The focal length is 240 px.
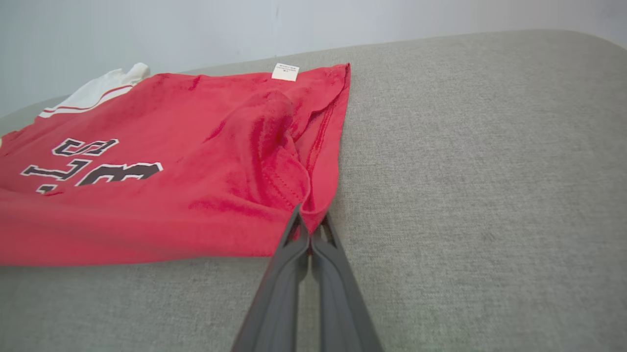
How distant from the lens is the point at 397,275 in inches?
4.68

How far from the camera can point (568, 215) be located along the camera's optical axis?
0.411 ft

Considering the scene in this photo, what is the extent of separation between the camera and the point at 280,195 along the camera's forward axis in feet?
0.479

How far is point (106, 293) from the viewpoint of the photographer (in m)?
0.137

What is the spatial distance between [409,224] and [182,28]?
0.674 meters

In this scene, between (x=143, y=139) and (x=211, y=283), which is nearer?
(x=211, y=283)

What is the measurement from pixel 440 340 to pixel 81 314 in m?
0.191

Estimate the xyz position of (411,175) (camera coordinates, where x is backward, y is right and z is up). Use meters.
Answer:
(-0.153, 0.063, 0.012)

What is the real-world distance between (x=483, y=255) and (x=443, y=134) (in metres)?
0.092

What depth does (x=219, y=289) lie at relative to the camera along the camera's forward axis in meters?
0.128

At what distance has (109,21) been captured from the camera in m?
0.533

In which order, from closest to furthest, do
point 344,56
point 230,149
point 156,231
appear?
point 156,231, point 230,149, point 344,56

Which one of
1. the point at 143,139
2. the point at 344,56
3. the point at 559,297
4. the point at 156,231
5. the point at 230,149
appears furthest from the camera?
the point at 344,56

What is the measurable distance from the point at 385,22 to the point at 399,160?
0.509 metres

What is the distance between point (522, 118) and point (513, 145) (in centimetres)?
3.6

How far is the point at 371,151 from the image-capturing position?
6.69 inches

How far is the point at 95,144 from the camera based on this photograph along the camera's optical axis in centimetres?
21.8

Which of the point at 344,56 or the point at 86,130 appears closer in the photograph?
the point at 86,130

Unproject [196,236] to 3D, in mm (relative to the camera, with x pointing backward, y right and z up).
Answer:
(-130, -64, -23)

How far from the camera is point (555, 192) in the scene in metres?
0.134

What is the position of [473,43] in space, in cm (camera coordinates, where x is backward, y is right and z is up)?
(-27.0, 18.6, 17.6)

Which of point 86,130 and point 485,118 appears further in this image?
point 86,130

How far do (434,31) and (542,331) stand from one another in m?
0.624
